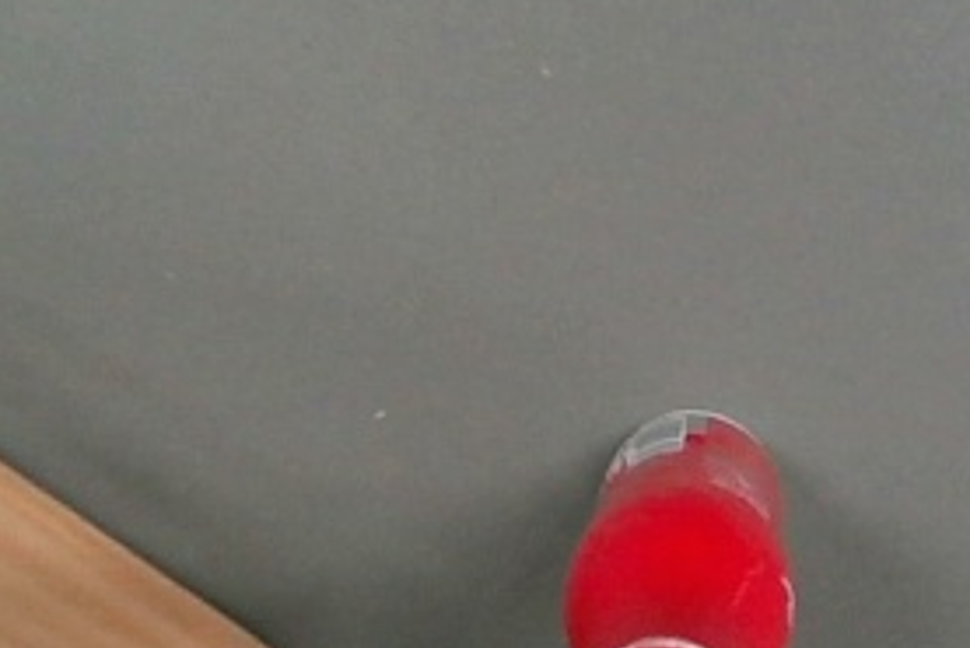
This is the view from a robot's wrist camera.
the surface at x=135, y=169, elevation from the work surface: 0.0 inches
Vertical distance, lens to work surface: 15.8 inches
